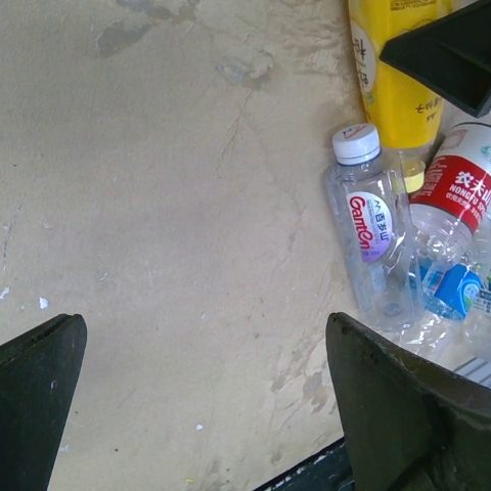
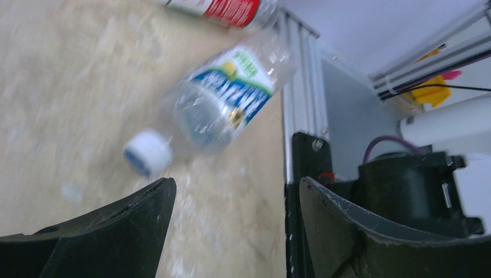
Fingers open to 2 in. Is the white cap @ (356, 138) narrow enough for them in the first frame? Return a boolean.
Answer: True
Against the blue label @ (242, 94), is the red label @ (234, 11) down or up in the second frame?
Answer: up
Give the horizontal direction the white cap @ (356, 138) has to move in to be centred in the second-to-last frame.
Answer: left
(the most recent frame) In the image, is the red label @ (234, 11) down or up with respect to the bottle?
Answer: up
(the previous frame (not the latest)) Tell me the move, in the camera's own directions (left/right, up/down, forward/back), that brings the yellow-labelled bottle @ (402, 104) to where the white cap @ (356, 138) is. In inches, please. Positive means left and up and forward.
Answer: (+1.3, -0.9, +0.0)
